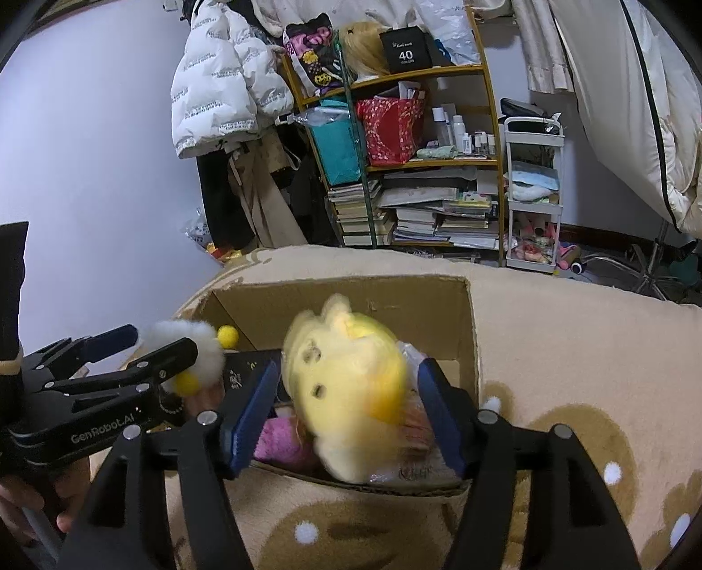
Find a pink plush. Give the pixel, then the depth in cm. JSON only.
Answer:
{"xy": [277, 442], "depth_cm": 14.0}

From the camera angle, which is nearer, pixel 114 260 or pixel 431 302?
pixel 431 302

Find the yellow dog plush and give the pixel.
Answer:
(344, 384)

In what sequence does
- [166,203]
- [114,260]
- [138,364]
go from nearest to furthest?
1. [138,364]
2. [114,260]
3. [166,203]

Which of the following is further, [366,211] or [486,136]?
[366,211]

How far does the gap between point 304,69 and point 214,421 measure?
1072 mm

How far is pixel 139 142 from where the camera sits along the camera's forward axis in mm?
839

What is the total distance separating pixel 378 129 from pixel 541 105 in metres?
0.673

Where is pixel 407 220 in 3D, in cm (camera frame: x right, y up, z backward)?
(22.2, 25.2, -104.7)

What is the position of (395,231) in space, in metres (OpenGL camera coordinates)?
(0.180, 0.218, -1.101)

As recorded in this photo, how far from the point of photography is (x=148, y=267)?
3.303 feet

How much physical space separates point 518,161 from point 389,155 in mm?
489

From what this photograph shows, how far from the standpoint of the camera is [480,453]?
0.061 m

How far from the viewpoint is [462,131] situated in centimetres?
81.4

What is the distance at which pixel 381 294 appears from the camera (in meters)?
0.215

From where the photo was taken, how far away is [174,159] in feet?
3.287

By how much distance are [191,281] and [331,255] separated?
102.4 cm

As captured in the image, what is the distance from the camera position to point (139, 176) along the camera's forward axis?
0.887 meters

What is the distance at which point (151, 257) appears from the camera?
1.015 m
